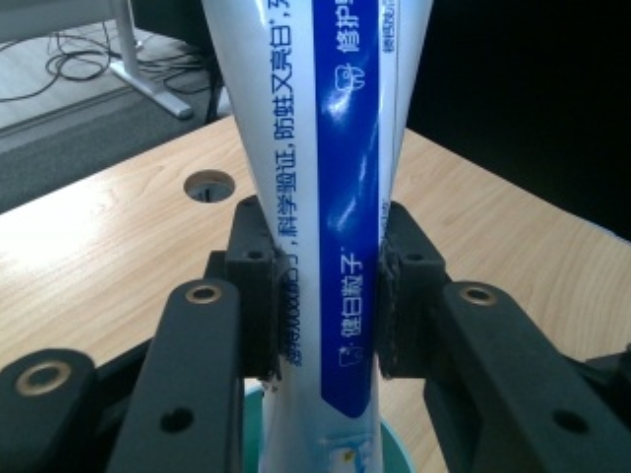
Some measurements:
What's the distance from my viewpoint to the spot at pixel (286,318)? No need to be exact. About 9cm
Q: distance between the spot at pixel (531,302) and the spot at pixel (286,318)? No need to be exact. About 33cm
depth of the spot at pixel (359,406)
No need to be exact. About 9cm
